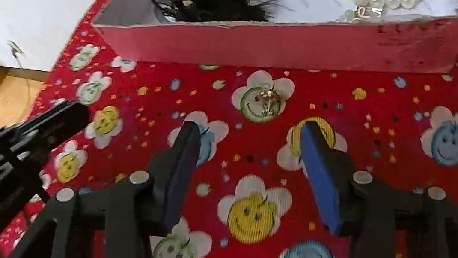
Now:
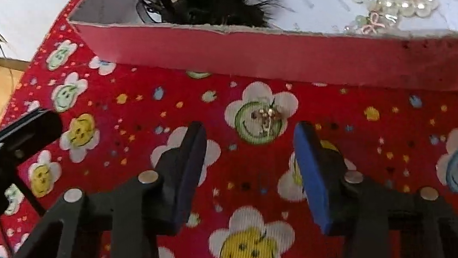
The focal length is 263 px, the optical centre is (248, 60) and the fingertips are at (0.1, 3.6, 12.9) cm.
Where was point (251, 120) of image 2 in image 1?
[254, 102]
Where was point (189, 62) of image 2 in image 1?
[200, 57]
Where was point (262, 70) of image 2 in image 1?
[263, 60]
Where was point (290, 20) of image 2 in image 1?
[288, 18]
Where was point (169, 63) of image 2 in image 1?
[182, 58]
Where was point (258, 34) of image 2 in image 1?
[255, 27]
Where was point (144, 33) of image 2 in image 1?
[160, 32]
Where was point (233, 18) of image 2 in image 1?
[237, 18]
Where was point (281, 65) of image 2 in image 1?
[279, 55]
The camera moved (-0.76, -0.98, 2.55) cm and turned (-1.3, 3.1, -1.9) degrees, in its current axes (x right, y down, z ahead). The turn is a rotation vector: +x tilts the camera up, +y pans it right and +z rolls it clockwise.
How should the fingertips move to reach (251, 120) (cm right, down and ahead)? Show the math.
Same point in image 1: (254, 102)
Lens distortion: small
Corrected for the turn = (254, 102) rotated by (1.3, -3.1, 1.9) degrees = (238, 96)
Disparity in y = 96 - 120 = -24 px
Pixels from centre = 96 - 60 = 36 px
Depth = (focal length * move down - pixels from centre * move ahead) / disparity = (263 * (-0.98) - 36 * 2.55) / (-24) = (-257.74 - 91.8) / (-24) = -349.54 / (-24) = 14.6 cm
Right of the camera = (x - centre x) * depth / focal length = (251 - 248) * 14.6 / 263 = 0.2 cm
Down from the camera = (y - centre y) * depth / focal length = (120 - 60) * 14.6 / 263 = 3.3 cm
From the fingertips = (right, down, depth) - fingertips = (0.2, 3.3, 14.6) - (0.1, 3.6, 12.9) = (0.1, -0.3, 1.7) cm
Would closing now pinch that exact spot? no
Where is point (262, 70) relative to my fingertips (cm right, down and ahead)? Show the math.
Same point in image 1: (263, 60)
Lens distortion: small
Corrected for the turn = (263, 60) rotated by (1.3, -3.1, 1.9) degrees = (249, 54)
Disparity in y = 54 - 70 = -16 px
Pixels from centre = 54 - 60 = -6 px
Depth = (focal length * move down - pixels from centre * move ahead) / disparity = (263 * (-0.98) - (-6) * 2.55) / (-16) = (-257.74 - (-15.3)) / (-16) = -242.44 / (-16) = 15.2 cm
Right of the camera = (x - centre x) * depth / focal length = (262 - 248) * 15.2 / 263 = 0.8 cm
Down from the camera = (y - centre y) * depth / focal length = (70 - 60) * 15.2 / 263 = 0.6 cm
From the fingertips = (right, down, depth) - fingertips = (0.8, 0.6, 15.2) - (0.1, 3.6, 12.9) = (0.7, -3.0, 2.3) cm
Would closing now pinch that exact spot? no
